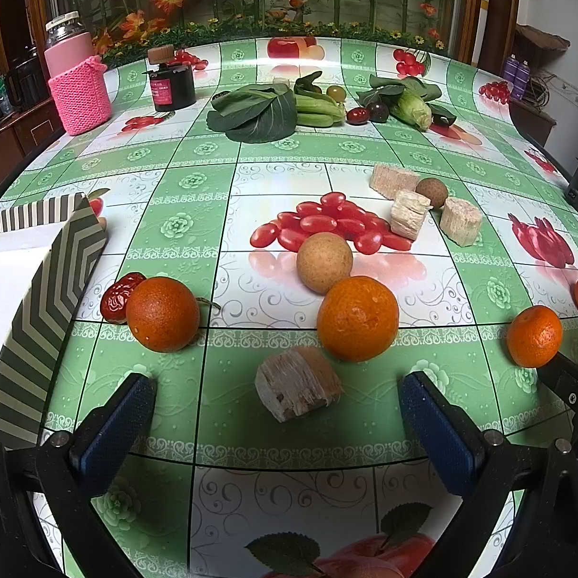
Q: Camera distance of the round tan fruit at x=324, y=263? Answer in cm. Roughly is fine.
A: ~12 cm
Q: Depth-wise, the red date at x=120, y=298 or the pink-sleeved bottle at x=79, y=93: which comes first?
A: The red date
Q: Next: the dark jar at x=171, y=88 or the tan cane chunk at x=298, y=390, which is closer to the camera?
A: The tan cane chunk
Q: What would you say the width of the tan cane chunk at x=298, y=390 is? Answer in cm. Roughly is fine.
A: ~3 cm
